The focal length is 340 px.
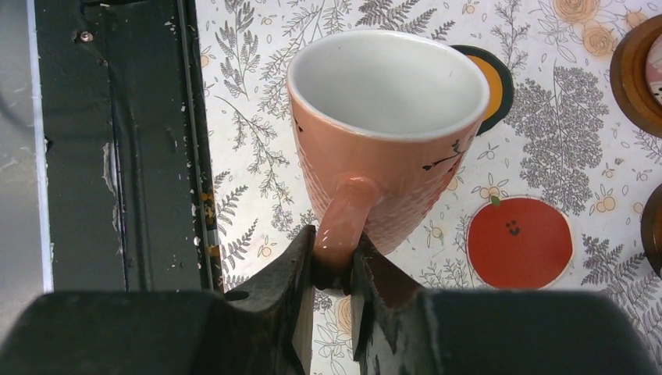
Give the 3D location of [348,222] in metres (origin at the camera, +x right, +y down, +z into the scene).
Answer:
(0.005, 0.010, 0.113)

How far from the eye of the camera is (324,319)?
269 millimetres

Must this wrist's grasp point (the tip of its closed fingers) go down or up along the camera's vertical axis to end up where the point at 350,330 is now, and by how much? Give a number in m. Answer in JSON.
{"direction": "down", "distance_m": 0.092}

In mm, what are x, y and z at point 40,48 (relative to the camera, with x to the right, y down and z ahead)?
(-257, -125, 293)

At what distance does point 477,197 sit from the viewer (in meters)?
0.279

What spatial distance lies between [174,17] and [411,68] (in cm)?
24.4

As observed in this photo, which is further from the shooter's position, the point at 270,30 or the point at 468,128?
the point at 270,30

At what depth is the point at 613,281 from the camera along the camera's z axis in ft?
0.888

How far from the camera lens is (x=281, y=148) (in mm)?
285

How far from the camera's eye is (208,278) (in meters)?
0.275

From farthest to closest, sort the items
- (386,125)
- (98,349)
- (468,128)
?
(386,125)
(468,128)
(98,349)

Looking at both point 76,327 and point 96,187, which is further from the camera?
point 96,187

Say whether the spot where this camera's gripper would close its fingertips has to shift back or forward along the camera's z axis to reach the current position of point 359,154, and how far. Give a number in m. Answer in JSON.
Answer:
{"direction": "back", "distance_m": 0.032}

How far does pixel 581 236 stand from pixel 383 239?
0.223m

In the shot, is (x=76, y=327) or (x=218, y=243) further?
(x=218, y=243)

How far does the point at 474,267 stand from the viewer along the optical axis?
27.2 cm

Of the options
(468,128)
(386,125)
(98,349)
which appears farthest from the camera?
(386,125)

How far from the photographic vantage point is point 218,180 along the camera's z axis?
28.2 cm

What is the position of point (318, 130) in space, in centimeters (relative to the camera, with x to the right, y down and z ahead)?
(-0.6, -2.2, 12.0)

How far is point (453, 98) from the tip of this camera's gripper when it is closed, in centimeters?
8.1

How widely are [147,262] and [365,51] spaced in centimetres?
23.7

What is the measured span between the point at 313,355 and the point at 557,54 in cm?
32.8

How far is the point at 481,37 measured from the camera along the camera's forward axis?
0.965 feet

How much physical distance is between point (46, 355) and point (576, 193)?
33.7cm

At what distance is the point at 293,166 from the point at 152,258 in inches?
5.42

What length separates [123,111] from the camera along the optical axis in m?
0.288

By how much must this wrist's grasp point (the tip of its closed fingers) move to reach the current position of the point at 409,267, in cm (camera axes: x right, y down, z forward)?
(6.2, 4.3, 12.4)
